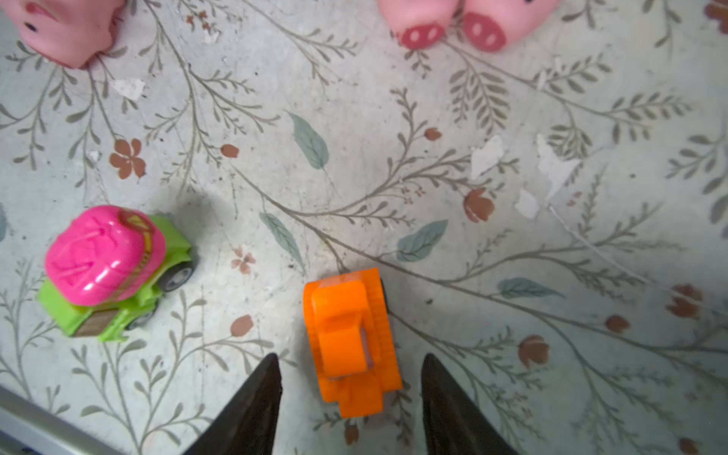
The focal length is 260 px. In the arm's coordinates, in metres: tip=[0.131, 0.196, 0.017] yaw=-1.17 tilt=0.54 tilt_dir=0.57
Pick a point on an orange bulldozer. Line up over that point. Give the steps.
Orange bulldozer: pixel (349, 339)
Going straight down, the gripper lands at: (348, 367)
Gap right in the image ≈ 0.003 m
Gap up in the image ≈ 0.017 m
Image right, in the arm's axes = (cos(yaw), sin(yaw)) = (cos(-1.17), sin(-1.17)) = (0.390, -0.921)
Image up, in the arm's axes = (-sin(yaw), cos(yaw)) = (0.921, 0.390)
Move = gap right × image right + gap up × image up = 0.003 × (0.390, -0.921) + 0.017 × (0.921, 0.390) = (0.017, 0.004) m
New position = tip + move = (0.131, 0.196) + (0.017, 0.004) = (0.148, 0.200) m
Distance to move = √(0.017² + 0.004²) = 0.017 m
Lined up already (within 0.02 m)? 0.017 < 0.02, so yes
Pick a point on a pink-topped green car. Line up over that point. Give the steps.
Pink-topped green car: pixel (106, 272)
Going straight down, the gripper lands at: (348, 367)
Gap right in the image ≈ -0.074 m
Gap up in the image ≈ 0.035 m
Image right, in the arm's axes = (cos(yaw), sin(yaw)) = (cos(-1.17), sin(-1.17)) = (0.390, -0.921)
Image up, in the arm's axes = (-sin(yaw), cos(yaw)) = (0.921, 0.390)
Move = gap right × image right + gap up × image up = -0.074 × (0.390, -0.921) + 0.035 × (0.921, 0.390) = (0.003, 0.082) m
New position = tip + move = (0.131, 0.196) + (0.003, 0.082) = (0.134, 0.278) m
Distance to move = √(0.003² + 0.082²) = 0.082 m
Lined up already (within 0.02 m)? 0.082 ≥ 0.02, so no
